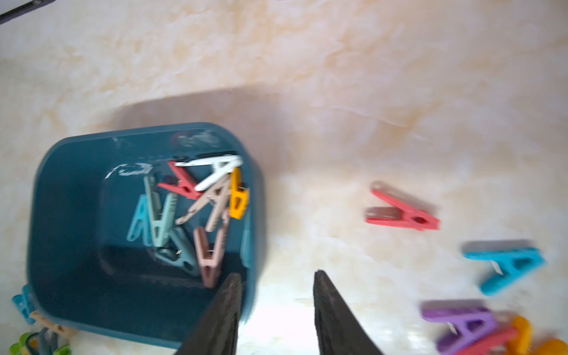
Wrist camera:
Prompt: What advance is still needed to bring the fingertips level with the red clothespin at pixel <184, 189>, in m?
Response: The gripper's remaining advance to be level with the red clothespin at pixel <184, 189> is 0.130 m.

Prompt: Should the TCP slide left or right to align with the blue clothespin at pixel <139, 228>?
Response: Relative to the gripper, the blue clothespin at pixel <139, 228> is on the left.

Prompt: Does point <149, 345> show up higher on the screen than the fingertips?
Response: No.

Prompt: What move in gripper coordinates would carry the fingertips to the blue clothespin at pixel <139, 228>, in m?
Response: The fingertips will meet the blue clothespin at pixel <139, 228> after a gripper-frame move of 0.171 m left, 0.077 m down and 0.125 m forward.

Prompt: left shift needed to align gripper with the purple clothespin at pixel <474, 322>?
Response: no

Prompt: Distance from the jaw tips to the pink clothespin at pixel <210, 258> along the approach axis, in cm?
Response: For the fingertips to be even with the pink clothespin at pixel <210, 258>, the arm must advance 8.8 cm.

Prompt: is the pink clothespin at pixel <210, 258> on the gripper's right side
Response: no

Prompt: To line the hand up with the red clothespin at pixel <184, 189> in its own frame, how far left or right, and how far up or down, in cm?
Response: The in-plane displacement from the gripper axis to the red clothespin at pixel <184, 189> amounts to 10.7 cm left and 2.8 cm down.

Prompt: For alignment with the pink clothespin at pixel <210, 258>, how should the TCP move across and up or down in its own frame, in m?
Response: To line the gripper up with the pink clothespin at pixel <210, 258> in its own frame, it should move 0.073 m left and 0.081 m down.

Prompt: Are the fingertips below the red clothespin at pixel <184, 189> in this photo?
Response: Yes.

